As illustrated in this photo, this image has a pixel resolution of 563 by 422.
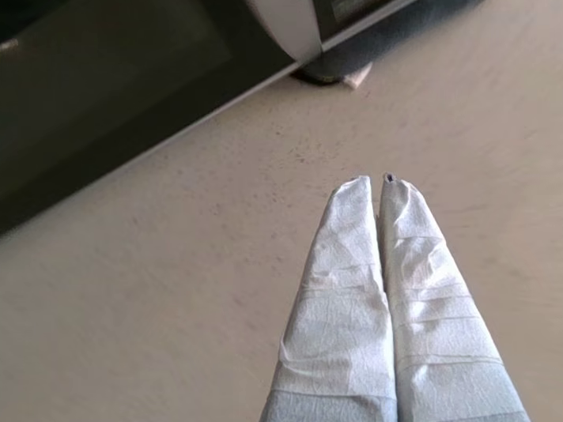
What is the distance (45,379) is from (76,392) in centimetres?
3.0

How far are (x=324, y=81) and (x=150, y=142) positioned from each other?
14.1cm

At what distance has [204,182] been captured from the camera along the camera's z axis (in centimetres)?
40.9

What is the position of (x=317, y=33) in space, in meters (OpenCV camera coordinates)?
(0.024, -0.117, 0.338)

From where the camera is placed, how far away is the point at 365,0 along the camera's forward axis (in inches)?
13.28

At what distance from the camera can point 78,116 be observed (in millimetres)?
327

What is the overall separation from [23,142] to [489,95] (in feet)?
1.029

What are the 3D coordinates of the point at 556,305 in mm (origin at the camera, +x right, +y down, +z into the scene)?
(181, 62, 320)

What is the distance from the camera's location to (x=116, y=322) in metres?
0.401

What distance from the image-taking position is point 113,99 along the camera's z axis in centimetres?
32.7

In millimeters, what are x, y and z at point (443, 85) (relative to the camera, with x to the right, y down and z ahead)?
(121, -93, 373)

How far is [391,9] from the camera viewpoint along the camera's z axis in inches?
14.23

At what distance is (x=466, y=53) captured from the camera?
37.3 cm

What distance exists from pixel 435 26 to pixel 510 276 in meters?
0.197

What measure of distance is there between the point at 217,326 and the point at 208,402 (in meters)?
0.053

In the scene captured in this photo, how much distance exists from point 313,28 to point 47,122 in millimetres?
174

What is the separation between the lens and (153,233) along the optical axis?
410mm

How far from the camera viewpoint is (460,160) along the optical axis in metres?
0.356
